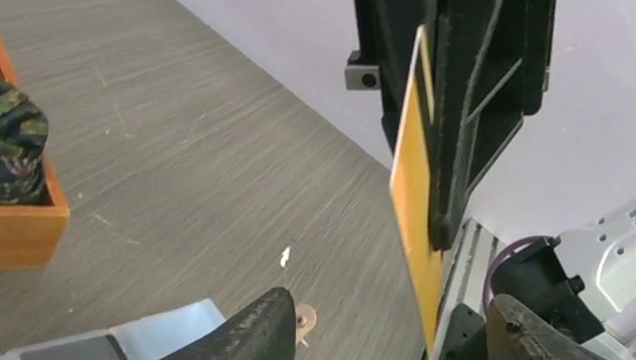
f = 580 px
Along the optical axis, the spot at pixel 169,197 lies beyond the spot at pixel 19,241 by 14 cm.
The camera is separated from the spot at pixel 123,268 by 41 cm.
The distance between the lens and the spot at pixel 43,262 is 38 cm.
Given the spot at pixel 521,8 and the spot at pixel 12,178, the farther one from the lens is the spot at pixel 12,178.
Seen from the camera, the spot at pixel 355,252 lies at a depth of 57 cm.
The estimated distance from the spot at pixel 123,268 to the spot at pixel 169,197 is 9 cm.
